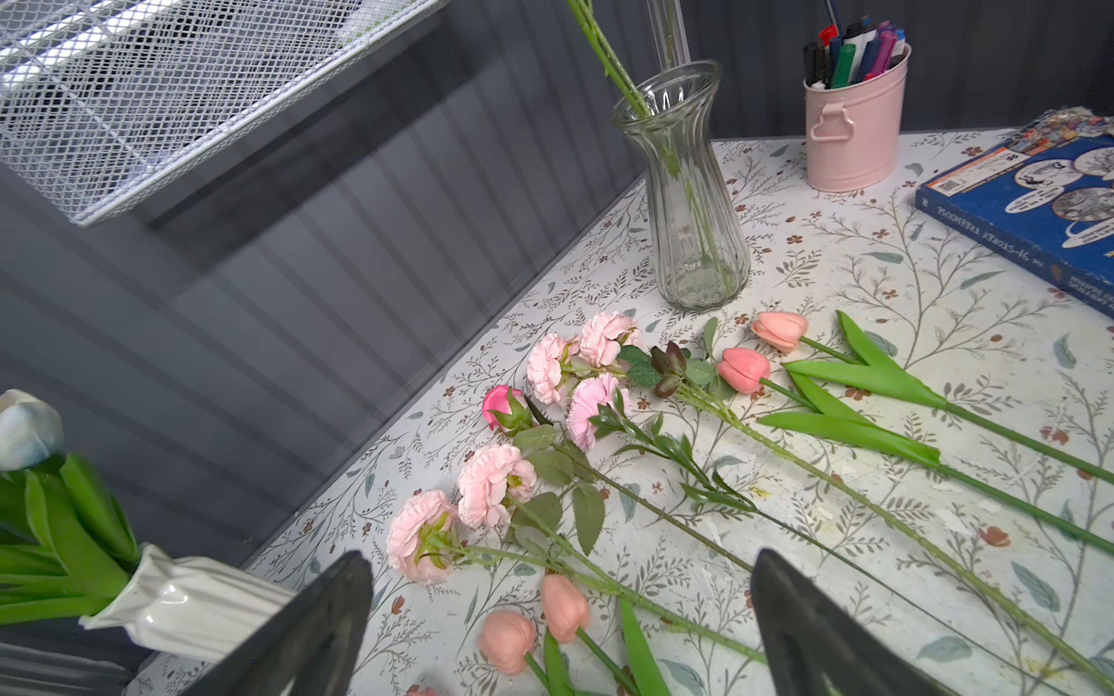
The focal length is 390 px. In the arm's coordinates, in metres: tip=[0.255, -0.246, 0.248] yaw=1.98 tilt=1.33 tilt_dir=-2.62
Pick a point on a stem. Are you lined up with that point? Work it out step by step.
Stem: pixel (953, 409)
Where the gripper would land if lowered vertically: below the image
Offset right in the image: about 0.209 m
Offset up in the image: about 0.144 m
Image right, in the arm's axes = (cos(yaw), sin(yaw)) = (cos(1.98), sin(1.98)) = (-0.398, 0.917)
Image up, in the arm's axes = (-sin(yaw), cos(yaw)) = (-0.917, -0.398)
Move = offset right * image right + offset up * image up = 0.209 * (-0.398, 0.917) + 0.144 * (-0.917, -0.398) = (-0.215, 0.134) m
Target = tip + move = (0.255, -0.246) + (-0.215, 0.134) = (0.040, -0.112) m
Length of the move = sqrt((-0.215)^2 + 0.134^2) = 0.253 m
Lined up (within 0.02 m)? 0.253 >= 0.02, so no
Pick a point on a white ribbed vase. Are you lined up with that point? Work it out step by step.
White ribbed vase: pixel (191, 605)
Where the gripper would land if lowered vertically: below the image
Offset right in the image: about -0.349 m
Offset up in the image: about 0.058 m
Image right, in the arm's axes = (cos(yaw), sin(yaw)) = (cos(1.98), sin(1.98)) = (-0.398, 0.917)
Image up, in the arm's axes = (-sin(yaw), cos(yaw)) = (-0.917, -0.398)
Move = offset right * image right + offset up * image up = -0.349 * (-0.398, 0.917) + 0.058 * (-0.917, -0.398) = (0.086, -0.343) m
Target = tip + move = (0.255, -0.246) + (0.086, -0.343) = (0.341, -0.589) m
Length of the move = sqrt(0.086^2 + (-0.343)^2) = 0.354 m
Lined up (within 0.02 m)? 0.354 >= 0.02, so no
